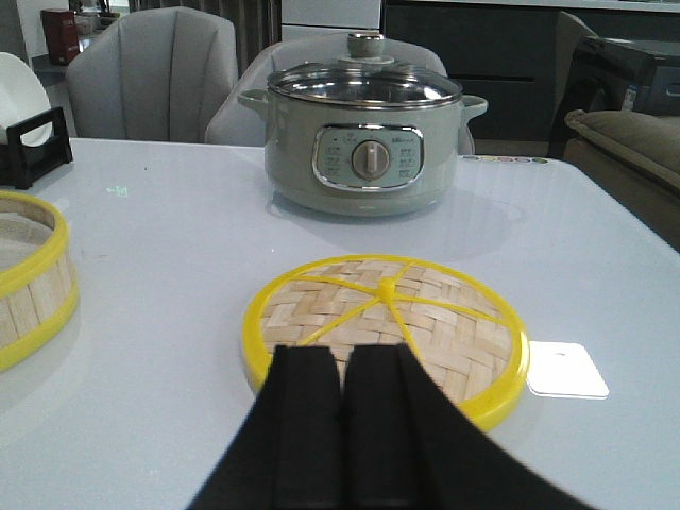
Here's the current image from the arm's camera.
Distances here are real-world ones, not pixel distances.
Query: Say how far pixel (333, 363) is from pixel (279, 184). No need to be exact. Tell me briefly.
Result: Pixel (333, 363) and pixel (279, 184) are 54 cm apart.
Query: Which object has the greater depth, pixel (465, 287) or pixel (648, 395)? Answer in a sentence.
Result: Between pixel (648, 395) and pixel (465, 287), the one that lies farther from the camera is pixel (465, 287).
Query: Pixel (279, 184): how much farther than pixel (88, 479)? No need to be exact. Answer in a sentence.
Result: Compared with pixel (88, 479), pixel (279, 184) is farther from the lens by 33 cm.
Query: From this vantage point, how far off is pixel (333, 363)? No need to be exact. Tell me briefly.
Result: Measured from the camera, pixel (333, 363) is 11 cm away.
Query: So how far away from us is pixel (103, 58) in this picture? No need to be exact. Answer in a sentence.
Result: As far as I can tell, pixel (103, 58) is 146 cm from the camera.
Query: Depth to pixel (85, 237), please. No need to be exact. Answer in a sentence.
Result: Seen from the camera, pixel (85, 237) lies at a depth of 56 cm.
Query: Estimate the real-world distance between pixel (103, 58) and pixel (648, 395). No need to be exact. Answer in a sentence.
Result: Measured in 3D, the distance from pixel (103, 58) to pixel (648, 395) is 152 cm.
